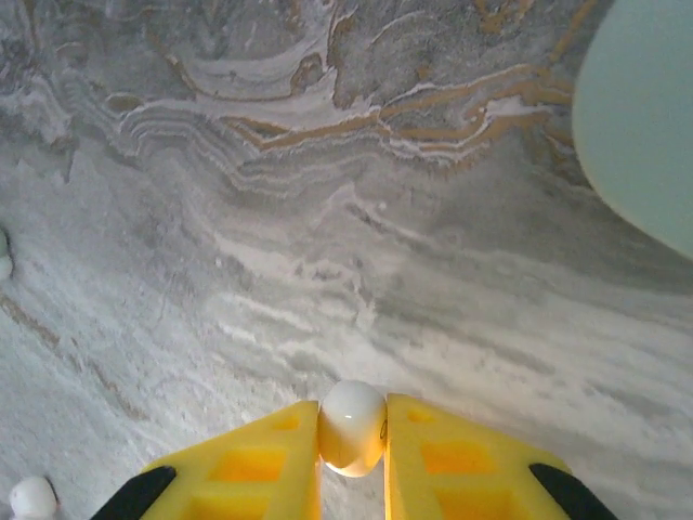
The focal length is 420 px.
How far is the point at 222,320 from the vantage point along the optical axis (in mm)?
125

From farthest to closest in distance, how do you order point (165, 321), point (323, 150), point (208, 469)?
1. point (165, 321)
2. point (323, 150)
3. point (208, 469)

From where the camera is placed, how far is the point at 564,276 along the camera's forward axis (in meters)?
0.080

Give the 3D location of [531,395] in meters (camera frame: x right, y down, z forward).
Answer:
(0.038, 0.028, 0.087)

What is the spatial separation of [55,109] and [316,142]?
105 millimetres

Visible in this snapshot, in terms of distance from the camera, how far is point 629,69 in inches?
1.96

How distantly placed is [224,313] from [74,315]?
7.9 cm

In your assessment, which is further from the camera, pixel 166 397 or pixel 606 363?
pixel 166 397

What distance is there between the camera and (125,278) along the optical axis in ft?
0.467

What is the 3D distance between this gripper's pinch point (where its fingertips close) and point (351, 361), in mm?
16

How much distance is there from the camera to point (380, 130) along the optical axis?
0.300ft

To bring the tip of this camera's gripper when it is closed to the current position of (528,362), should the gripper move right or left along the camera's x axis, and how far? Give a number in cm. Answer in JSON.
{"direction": "right", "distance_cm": 3.6}

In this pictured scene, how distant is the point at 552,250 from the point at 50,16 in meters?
0.164

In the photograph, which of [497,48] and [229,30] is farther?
[229,30]

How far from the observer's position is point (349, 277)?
10.2cm

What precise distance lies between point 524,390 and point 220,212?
88mm

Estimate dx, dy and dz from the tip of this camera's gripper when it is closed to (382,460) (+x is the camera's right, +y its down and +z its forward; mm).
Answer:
(8, 16, 14)

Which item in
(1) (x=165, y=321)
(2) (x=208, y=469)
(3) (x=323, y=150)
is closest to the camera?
(2) (x=208, y=469)

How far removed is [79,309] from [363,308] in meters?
0.120

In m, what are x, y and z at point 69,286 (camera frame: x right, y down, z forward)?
(-0.105, 0.010, 0.159)

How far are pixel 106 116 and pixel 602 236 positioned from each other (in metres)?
0.140

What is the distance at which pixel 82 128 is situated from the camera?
0.138 metres

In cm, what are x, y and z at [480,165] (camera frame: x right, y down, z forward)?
(2.6, -1.9, 8.3)

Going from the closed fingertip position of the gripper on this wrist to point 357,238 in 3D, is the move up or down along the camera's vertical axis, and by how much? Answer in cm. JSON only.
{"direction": "up", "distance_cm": 4.0}

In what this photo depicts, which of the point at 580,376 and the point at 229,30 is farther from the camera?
the point at 229,30

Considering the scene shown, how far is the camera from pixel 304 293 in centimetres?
10.9

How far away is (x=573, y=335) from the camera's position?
8.1cm
